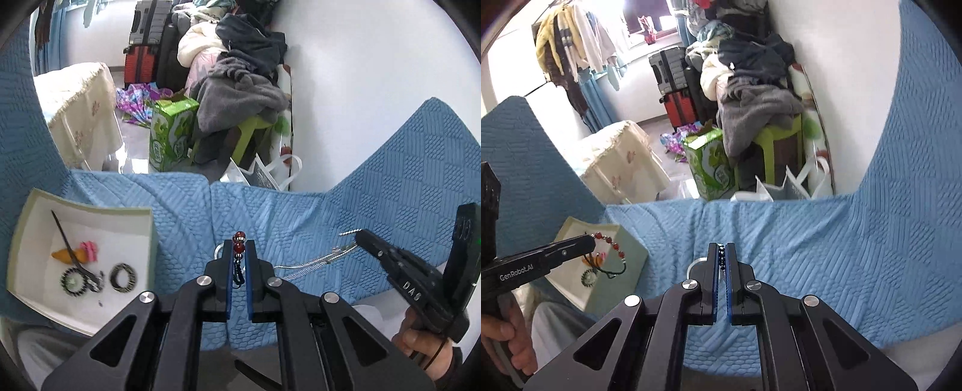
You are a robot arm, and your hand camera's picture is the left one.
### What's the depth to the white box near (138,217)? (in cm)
Approx. 22.7 centimetres

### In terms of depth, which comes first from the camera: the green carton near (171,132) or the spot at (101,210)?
The spot at (101,210)

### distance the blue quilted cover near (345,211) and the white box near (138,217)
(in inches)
Approx. 19.8 inches

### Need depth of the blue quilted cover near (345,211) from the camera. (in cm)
Approx. 46.4 centimetres

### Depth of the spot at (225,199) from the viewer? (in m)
Approx. 0.400 metres

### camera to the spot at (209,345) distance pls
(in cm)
Approx. 22.9 centimetres

